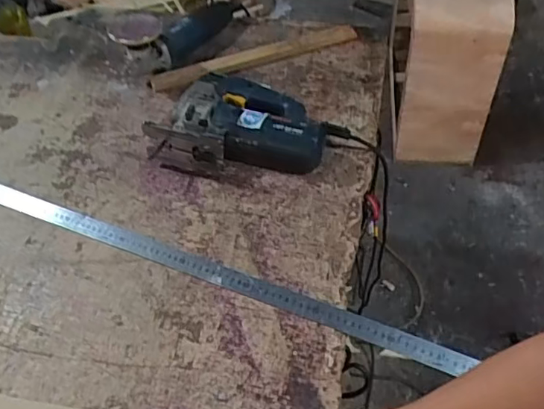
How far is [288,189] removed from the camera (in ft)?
2.65

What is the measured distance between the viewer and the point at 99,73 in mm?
1016

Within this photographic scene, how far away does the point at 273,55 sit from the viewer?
99.1 centimetres

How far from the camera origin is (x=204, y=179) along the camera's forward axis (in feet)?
2.72

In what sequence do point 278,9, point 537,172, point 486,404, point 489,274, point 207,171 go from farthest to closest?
point 278,9 → point 537,172 → point 489,274 → point 207,171 → point 486,404

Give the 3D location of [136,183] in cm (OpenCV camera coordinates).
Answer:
(-20.4, -3.1, 82.9)

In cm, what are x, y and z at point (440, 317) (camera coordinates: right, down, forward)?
(43.9, 29.5, 144.2)

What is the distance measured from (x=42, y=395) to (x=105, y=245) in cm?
21.0

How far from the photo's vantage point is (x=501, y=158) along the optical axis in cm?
178.0

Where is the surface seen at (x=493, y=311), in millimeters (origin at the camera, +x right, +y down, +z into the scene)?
(576, 278, 1435)

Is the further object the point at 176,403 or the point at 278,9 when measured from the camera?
the point at 278,9

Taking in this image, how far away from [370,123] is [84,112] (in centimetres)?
48.3

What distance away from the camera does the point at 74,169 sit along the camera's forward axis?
858 millimetres

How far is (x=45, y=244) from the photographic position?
2.535ft

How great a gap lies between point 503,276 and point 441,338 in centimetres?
25.6

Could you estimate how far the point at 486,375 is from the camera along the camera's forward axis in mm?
419

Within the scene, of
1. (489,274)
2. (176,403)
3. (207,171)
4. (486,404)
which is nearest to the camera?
(486,404)

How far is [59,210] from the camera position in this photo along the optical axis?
0.80 meters

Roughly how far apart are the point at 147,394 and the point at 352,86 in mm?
584

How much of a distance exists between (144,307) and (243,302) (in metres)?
0.13

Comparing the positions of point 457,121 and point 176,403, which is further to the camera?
point 457,121

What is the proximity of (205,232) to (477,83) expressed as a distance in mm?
1033

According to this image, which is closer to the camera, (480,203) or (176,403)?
(176,403)
